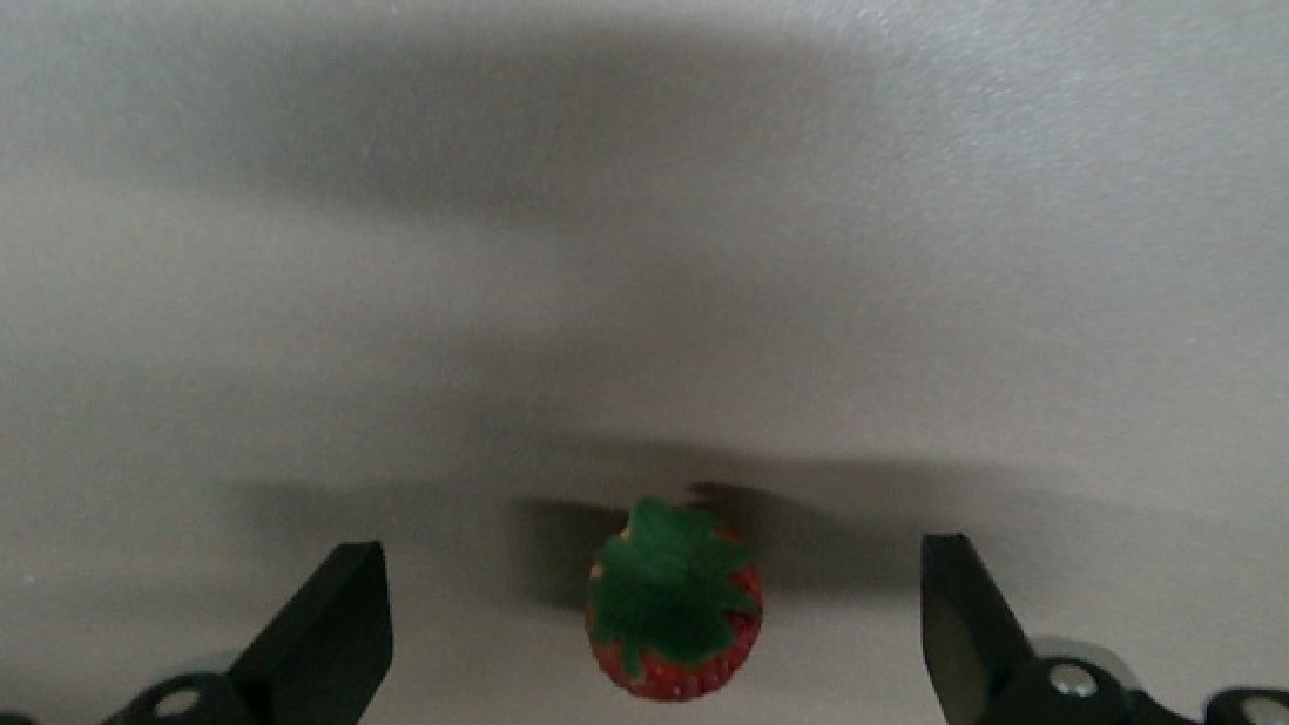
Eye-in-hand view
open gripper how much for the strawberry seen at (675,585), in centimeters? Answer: roughly 2.9 cm
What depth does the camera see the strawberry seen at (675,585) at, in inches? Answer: It's about 5.9 in away.
